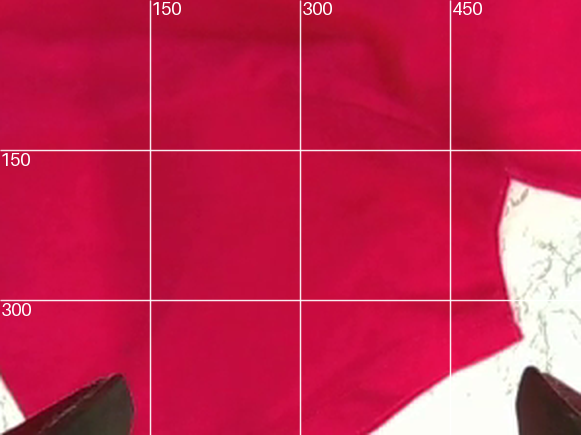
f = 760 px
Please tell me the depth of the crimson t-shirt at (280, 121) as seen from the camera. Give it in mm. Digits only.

282

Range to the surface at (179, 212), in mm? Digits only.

280

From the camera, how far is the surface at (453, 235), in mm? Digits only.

301

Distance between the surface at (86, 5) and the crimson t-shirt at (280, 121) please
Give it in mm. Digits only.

75

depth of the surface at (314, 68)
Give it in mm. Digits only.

281

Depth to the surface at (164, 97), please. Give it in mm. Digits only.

272

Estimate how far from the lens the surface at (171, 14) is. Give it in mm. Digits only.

268

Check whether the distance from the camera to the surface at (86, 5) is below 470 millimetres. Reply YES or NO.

YES

